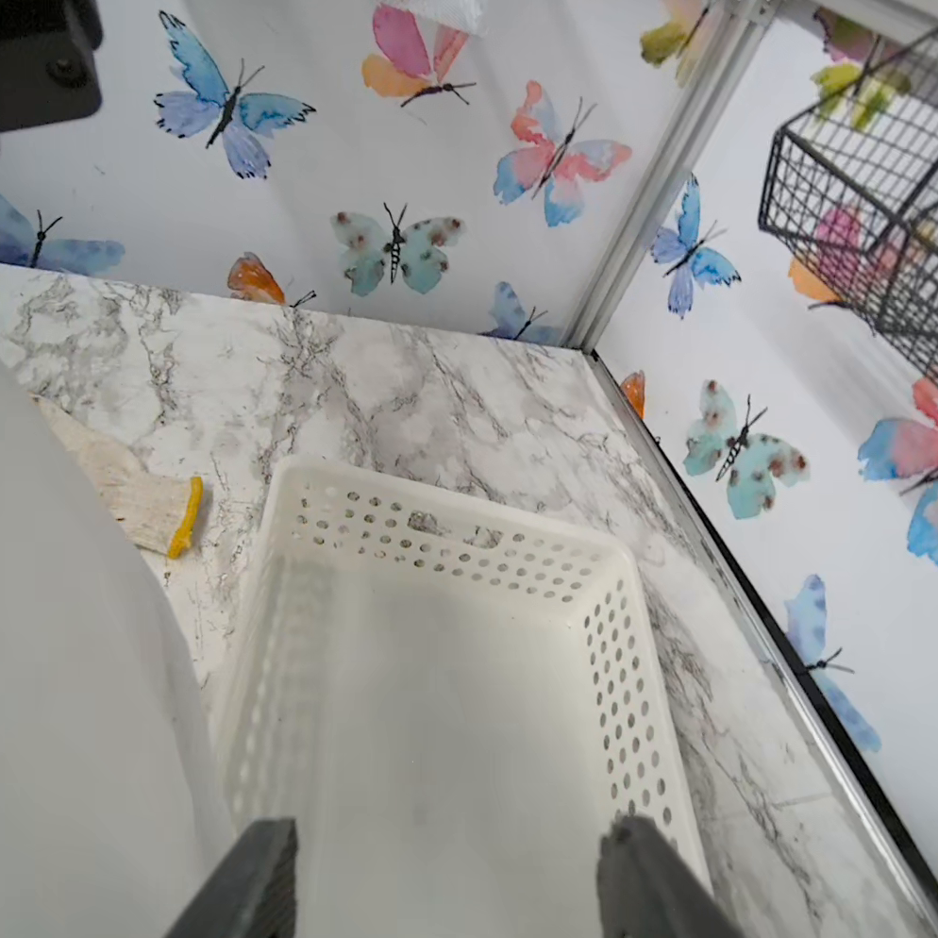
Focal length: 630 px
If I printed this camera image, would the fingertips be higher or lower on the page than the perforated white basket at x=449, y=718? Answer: Lower
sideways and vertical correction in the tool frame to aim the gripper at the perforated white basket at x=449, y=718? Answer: 0.009 metres to the right and 0.211 metres down
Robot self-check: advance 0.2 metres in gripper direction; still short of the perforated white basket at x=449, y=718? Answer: Yep
